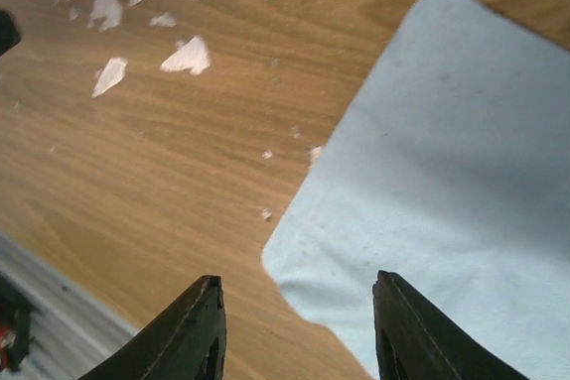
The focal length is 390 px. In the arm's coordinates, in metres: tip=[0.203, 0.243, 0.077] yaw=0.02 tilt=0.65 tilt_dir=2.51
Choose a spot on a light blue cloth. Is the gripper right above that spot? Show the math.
Light blue cloth: at (462, 178)
Spot straight below the gripper: (388, 233)
Gap right in the picture ≈ 0.027 m
Gap up in the picture ≈ 0.023 m
Picture right, in the arm's axes = (cos(yaw), sin(yaw)) = (cos(0.02), sin(0.02)) = (1.000, 0.020)
Picture up, in the arm's axes = (-sin(yaw), cos(yaw)) = (-0.020, 1.000)
Move = gap right × picture right + gap up × picture up = 0.027 × (1.000, 0.020) + 0.023 × (-0.020, 1.000) = (0.027, 0.024) m
Goal = tip + move = (0.203, 0.243) + (0.027, 0.024) = (0.230, 0.267) m
Length of the move = √(0.027² + 0.024²) = 0.036 m
Lined up (within 0.02 m)? 0.036 ≥ 0.02, so no
